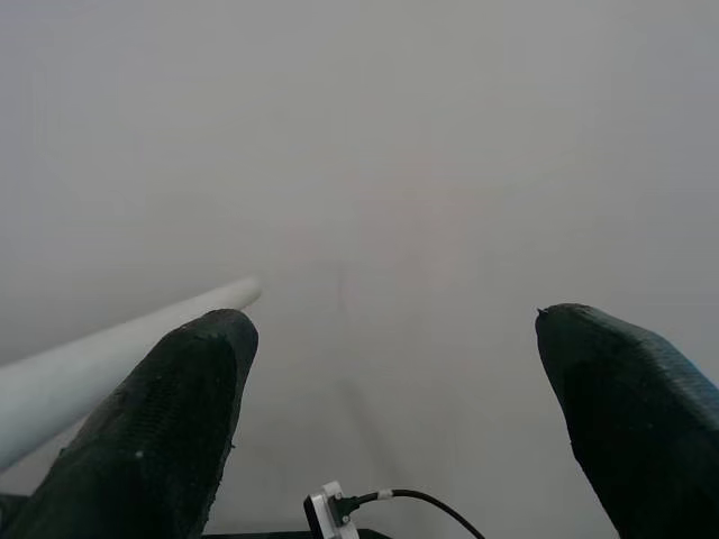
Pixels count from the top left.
Operator: What's the camera-distance offset of the surface at (336, 267) beyond the surface at (631, 362)? (in cm)
Robot: 55.0
Operator: The surface at (165, 431) or the surface at (227, 392): which one is nearer the camera?
Robot: surface at (165, 431)
Operator: What's the distance to the surface at (227, 363) from the camera position? (in cm)
Robot: 8.4
